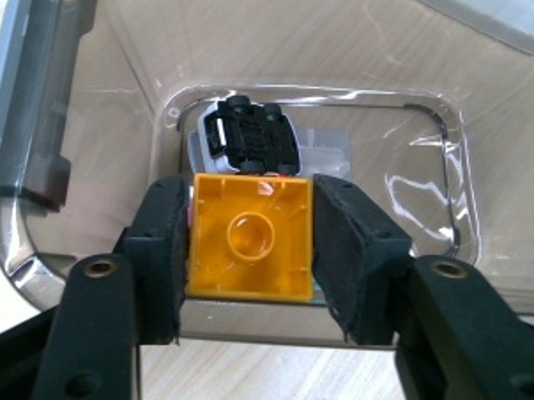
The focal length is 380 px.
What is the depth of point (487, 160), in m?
0.240
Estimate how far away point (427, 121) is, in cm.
24.6
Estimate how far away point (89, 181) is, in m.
0.153
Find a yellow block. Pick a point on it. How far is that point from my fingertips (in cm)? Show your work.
Where the fingertips would meet: pixel (252, 209), depth: about 11.2 cm
Yellow block: pixel (250, 253), depth: about 10.3 cm
Ahead = object depth - fingertip depth = 10.3 - 11.2 = -0.9 cm
Right of the fingertips: about -0.1 cm
Down from the fingertips: about 1.1 cm
Distance = sqrt(ahead^2 + right^2 + down^2) = sqrt((-0.9)^2 + (-0.1)^2 + 1.1^2) = 1.4 cm
